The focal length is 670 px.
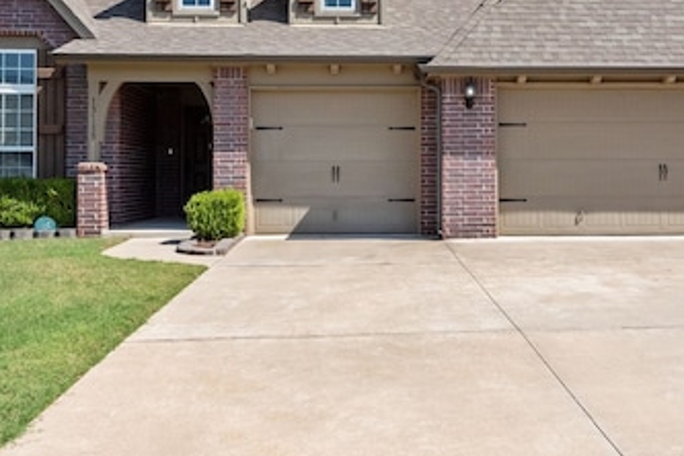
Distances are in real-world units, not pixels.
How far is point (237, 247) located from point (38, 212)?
4106 millimetres

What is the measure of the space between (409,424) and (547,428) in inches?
28.7

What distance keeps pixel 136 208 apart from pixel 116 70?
3.28m

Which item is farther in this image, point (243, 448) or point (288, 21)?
point (288, 21)

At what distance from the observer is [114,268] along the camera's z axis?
346 inches

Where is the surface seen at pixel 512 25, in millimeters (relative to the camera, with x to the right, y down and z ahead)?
(3048, -3612, 11468)

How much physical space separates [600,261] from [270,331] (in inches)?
201

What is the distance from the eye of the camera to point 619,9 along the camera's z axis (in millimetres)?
11615

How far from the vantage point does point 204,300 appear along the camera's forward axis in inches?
274

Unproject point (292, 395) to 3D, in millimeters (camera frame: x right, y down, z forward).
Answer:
(-281, 999, 4218)

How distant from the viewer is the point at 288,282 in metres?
7.84

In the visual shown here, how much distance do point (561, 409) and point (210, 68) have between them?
32.8 feet

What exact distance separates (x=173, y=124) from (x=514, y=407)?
44.2ft

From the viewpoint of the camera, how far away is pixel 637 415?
3666mm

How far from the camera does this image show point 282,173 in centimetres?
1248

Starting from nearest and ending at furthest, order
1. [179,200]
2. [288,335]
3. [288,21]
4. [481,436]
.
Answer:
[481,436] → [288,335] → [288,21] → [179,200]

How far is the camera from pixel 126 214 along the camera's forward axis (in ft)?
45.4

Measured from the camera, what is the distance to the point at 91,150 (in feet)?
41.5

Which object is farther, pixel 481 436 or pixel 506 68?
pixel 506 68

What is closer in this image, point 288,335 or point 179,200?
point 288,335

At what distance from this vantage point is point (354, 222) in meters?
12.5

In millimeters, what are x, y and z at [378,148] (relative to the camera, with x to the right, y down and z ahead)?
(712, -1486, 12370)

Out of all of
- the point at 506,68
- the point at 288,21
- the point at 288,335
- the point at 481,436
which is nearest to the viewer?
the point at 481,436
